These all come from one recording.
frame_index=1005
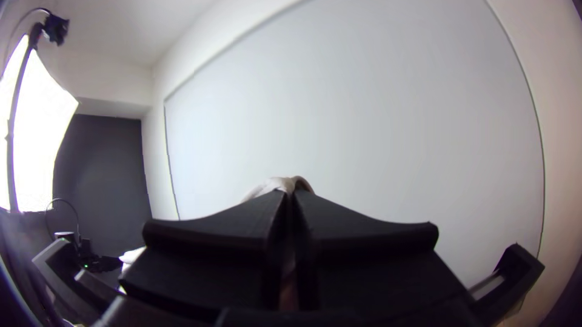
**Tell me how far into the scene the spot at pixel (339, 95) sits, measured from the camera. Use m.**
0.666 meters.

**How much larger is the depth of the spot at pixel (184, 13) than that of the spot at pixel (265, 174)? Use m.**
The spot at pixel (184, 13) is farther by 0.238 meters.

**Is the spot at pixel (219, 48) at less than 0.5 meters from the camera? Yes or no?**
no

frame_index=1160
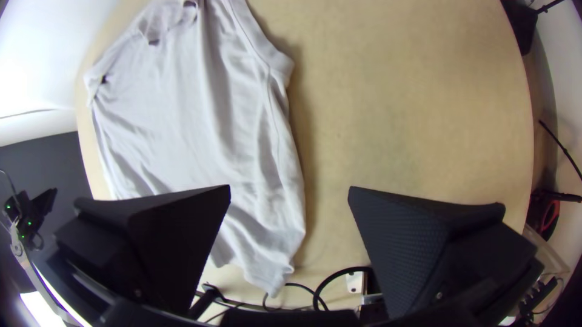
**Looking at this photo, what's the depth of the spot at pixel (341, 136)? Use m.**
The spot at pixel (341, 136) sits about 0.219 meters away.

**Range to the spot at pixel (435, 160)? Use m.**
Approximately 0.189 meters.

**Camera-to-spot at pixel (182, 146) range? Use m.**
Somewhere near 0.292 meters.

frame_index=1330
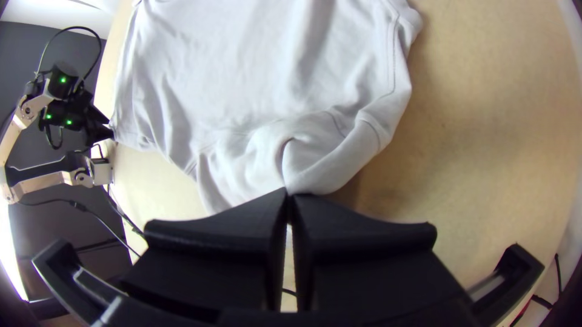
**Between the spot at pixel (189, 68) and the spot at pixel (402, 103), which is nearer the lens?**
The spot at pixel (402, 103) is in front.

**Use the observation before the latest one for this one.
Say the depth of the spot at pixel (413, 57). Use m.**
Its depth is about 0.181 meters.

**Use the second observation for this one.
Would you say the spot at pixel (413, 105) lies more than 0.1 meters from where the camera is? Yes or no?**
yes

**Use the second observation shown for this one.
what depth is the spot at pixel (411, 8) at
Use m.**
Looks like 0.170 meters.

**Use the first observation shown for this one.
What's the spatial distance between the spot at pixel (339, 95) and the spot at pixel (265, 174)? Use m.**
About 0.414 meters.

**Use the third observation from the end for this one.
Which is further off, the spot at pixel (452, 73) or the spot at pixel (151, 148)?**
The farther one is the spot at pixel (151, 148).

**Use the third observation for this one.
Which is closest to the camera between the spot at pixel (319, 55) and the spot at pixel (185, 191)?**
Should be the spot at pixel (319, 55).

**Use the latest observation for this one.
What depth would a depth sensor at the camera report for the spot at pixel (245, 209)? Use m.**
Roughly 0.067 meters from the viewpoint.

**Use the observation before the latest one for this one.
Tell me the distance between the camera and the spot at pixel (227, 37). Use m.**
It's about 0.241 meters away.

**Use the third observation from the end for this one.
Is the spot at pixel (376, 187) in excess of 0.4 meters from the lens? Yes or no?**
yes

